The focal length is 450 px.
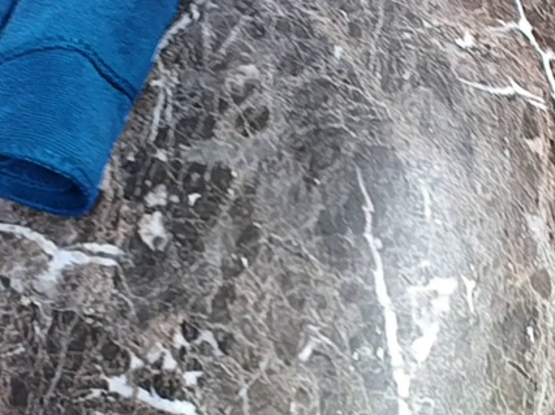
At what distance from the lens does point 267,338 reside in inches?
7.01

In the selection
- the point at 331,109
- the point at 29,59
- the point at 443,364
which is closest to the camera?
the point at 29,59

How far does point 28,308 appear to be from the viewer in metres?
0.163

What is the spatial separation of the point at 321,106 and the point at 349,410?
0.470 feet

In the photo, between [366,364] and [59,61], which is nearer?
[59,61]

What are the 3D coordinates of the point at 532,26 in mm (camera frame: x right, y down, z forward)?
(192, -136, 280)

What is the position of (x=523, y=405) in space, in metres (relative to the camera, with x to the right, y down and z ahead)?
(0.126, 0.098, 0.188)

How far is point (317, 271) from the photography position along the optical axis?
0.627 ft

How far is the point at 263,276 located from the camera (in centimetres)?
18.6

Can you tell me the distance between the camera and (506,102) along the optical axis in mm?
246

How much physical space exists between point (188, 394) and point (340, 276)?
82 millimetres

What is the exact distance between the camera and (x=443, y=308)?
0.196 metres

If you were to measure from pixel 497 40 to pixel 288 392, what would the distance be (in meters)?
0.254

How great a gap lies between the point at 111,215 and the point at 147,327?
5.0 centimetres

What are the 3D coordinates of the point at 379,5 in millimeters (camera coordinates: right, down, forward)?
(64, -124, 252)

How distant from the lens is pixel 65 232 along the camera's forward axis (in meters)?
0.176

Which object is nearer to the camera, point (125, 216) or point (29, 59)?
point (29, 59)

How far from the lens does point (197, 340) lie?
0.566 ft

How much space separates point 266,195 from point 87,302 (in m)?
0.090

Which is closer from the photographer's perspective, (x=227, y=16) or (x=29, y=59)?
(x=29, y=59)

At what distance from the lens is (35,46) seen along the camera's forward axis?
14.3cm

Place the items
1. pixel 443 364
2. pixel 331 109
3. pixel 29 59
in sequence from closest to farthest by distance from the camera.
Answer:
pixel 29 59
pixel 443 364
pixel 331 109

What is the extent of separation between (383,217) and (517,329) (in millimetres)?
93
